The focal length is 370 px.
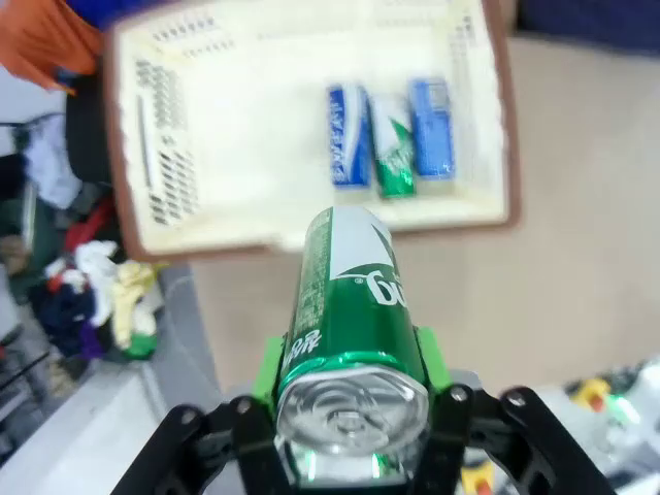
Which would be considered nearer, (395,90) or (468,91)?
(468,91)

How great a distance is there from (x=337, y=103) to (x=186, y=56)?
0.222 m

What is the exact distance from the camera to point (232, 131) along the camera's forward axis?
50.4 cm

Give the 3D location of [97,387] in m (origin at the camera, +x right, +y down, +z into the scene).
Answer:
(-1.154, 0.660, 1.511)

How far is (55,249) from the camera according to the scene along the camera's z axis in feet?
4.088

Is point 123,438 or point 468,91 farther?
point 123,438

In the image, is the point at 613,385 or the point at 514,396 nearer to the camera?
the point at 514,396

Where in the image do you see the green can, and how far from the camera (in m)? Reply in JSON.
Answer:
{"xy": [351, 352], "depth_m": 0.109}

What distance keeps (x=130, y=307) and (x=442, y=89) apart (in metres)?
1.395

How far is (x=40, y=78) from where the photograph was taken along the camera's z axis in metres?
0.802

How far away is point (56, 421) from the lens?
3.915 ft

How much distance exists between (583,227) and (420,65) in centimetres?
36.5

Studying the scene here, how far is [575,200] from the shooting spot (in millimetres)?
504

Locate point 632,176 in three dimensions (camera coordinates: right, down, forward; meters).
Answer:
(0.520, -0.132, 0.485)

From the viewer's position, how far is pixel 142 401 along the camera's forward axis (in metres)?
1.612

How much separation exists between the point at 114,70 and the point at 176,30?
0.087m

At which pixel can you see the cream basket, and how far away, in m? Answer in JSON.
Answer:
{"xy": [259, 135], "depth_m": 0.504}

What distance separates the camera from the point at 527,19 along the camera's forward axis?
44.2cm

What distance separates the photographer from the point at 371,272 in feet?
0.490
